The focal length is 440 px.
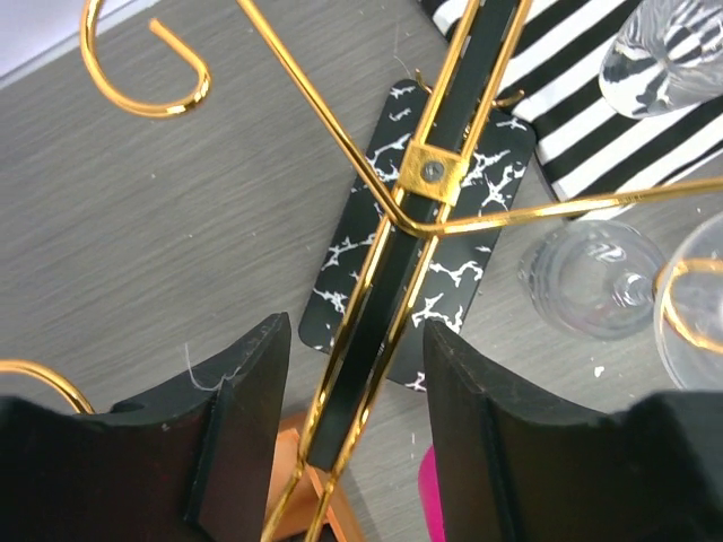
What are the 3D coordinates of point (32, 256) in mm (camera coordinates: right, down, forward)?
(-346, -17, 460)

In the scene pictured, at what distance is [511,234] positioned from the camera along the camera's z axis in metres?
0.414

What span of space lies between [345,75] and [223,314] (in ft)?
0.861

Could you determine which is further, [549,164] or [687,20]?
[549,164]

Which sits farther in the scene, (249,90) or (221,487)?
(249,90)

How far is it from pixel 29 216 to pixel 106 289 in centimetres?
11.5

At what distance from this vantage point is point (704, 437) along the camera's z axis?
0.109ft

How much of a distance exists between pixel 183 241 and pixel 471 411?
416 mm

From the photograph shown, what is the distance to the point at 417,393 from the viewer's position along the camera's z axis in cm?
42.7

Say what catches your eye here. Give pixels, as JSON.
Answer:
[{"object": "clear glass", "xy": [695, 306]}, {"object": "wine glass rack", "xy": [432, 172]}]

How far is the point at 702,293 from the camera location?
138mm

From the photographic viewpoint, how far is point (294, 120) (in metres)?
0.429

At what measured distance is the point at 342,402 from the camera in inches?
6.05

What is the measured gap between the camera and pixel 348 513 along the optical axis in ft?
1.391

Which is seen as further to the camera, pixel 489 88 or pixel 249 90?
pixel 249 90

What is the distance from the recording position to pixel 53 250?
457 millimetres

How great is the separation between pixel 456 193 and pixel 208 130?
367 millimetres

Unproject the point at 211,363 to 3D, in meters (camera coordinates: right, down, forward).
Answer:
(-0.034, 0.020, 0.099)
